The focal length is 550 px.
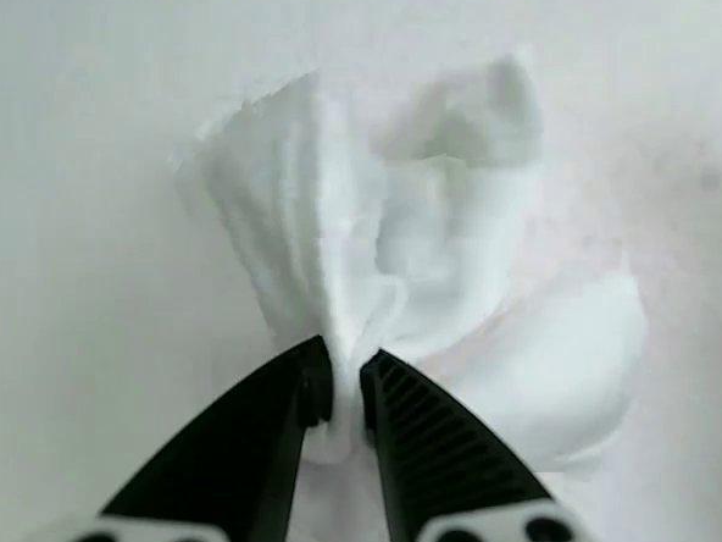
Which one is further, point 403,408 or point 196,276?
point 196,276

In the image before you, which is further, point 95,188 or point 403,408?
point 95,188

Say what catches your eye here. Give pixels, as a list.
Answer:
- white shirt (394, 230)

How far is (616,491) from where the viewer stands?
28.5 cm

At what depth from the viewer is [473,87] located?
33.1cm

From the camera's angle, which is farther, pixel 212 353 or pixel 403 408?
pixel 212 353

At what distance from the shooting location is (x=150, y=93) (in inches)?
15.55

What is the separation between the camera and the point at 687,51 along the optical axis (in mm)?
306

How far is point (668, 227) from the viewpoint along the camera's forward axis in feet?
0.975

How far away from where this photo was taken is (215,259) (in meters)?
0.364

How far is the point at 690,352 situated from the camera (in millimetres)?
286

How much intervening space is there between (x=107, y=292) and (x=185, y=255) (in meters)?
0.064

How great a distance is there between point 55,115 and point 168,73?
9.7cm

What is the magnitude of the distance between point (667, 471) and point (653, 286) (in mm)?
96

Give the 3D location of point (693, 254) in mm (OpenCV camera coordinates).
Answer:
(177, -9, 292)

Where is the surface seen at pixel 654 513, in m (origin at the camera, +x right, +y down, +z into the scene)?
(0.150, 0.124, 0.279)

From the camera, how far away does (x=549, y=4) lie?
329mm

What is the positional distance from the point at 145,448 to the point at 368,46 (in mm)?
296
